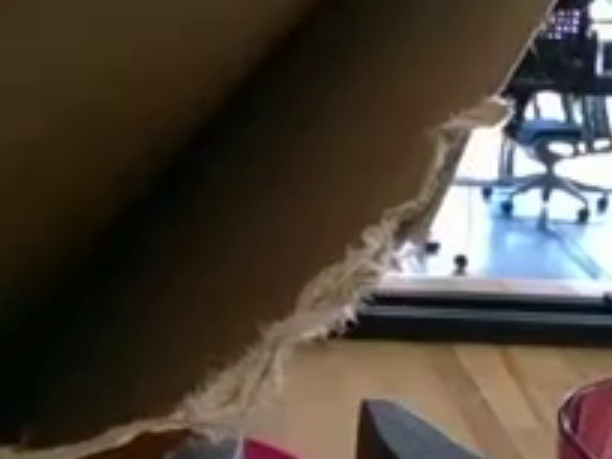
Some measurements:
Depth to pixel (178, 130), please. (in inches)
Approx. 4.8 inches.
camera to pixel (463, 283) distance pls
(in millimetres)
Approx. 885 millimetres.
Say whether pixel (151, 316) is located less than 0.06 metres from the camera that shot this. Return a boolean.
False
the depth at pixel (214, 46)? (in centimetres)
Approx. 11.6 centimetres.
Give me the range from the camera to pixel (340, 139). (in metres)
Approx. 0.119 metres.
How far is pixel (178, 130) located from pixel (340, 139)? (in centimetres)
Approx. 2.0 centimetres.
